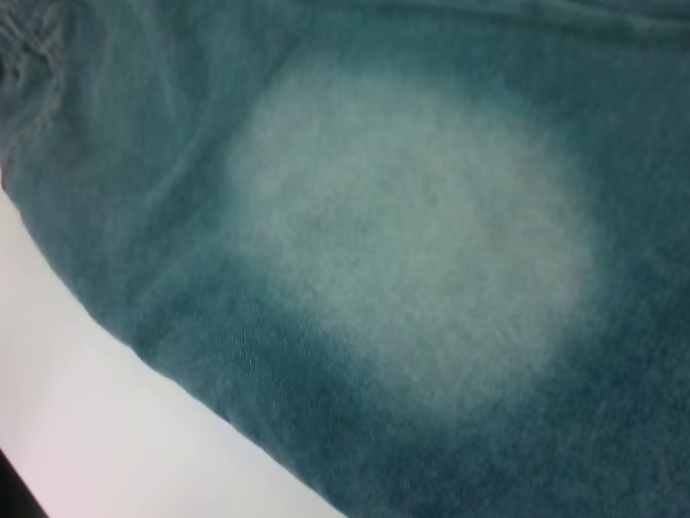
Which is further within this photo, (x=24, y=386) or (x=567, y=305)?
(x=24, y=386)

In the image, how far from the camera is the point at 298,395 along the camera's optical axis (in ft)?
0.949

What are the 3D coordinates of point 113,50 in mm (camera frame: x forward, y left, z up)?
(456, 124, 112)

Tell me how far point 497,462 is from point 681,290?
6.9cm

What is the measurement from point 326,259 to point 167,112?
145 millimetres

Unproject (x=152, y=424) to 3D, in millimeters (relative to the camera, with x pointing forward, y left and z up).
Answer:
(341, 77, -66)

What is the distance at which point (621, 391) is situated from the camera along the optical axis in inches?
8.65

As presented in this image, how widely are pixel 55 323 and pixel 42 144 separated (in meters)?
0.114

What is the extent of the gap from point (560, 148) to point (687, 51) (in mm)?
45

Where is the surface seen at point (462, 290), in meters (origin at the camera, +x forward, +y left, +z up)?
(0.262, -0.037, -0.010)

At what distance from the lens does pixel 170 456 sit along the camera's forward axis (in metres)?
0.328

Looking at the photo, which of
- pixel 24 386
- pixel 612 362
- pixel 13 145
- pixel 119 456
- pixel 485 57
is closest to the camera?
pixel 612 362

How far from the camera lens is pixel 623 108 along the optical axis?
24.6 cm

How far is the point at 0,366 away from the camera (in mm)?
435

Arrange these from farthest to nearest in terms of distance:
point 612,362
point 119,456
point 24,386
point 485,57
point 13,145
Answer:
point 13,145 > point 24,386 > point 119,456 > point 485,57 > point 612,362

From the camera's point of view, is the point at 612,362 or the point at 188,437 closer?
the point at 612,362

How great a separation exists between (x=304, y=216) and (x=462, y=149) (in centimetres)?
7.1

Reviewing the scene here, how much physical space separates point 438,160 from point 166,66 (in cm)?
18.9

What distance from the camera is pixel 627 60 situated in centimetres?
25.0

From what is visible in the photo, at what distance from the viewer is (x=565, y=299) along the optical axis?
0.239 metres

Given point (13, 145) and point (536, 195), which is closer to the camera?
point (536, 195)

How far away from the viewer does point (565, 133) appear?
25.6 cm

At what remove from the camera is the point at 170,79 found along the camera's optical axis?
0.412 metres
